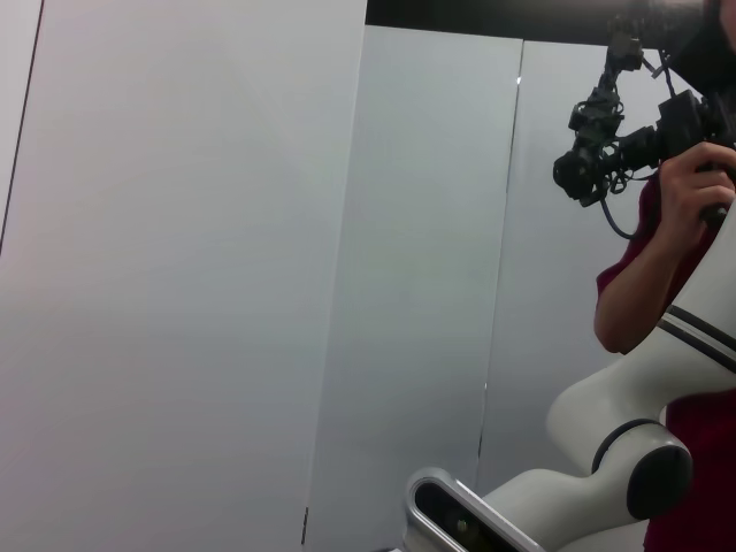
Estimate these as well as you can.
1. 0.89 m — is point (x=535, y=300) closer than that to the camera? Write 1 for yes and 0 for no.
0
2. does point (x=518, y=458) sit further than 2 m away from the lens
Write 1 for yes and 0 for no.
0
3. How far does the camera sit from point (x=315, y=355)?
Around 0.84 m.
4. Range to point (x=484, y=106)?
Around 1.46 m.
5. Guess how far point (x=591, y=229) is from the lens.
Around 1.42 m.
